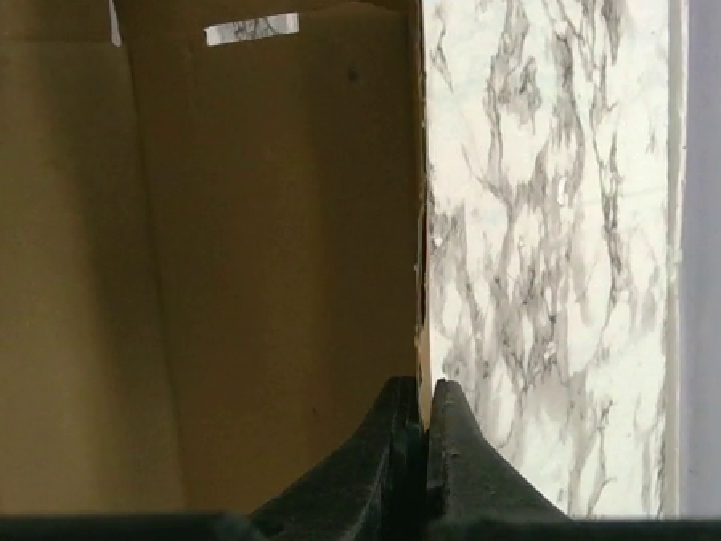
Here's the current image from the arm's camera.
Could you work out the distance between point (442, 108) and point (262, 467) in inches? 7 inches
Could you work out the distance between point (636, 122) and point (715, 459) in inches? 10 inches
Could you work out the distance between point (61, 384) and point (646, 243) in inches? 14 inches
What is the depth value of point (262, 467) in inches? 8 inches
distance camera point (636, 122)
I need it in inches. 16 inches
depth of point (442, 108)
I need it in inches. 12 inches
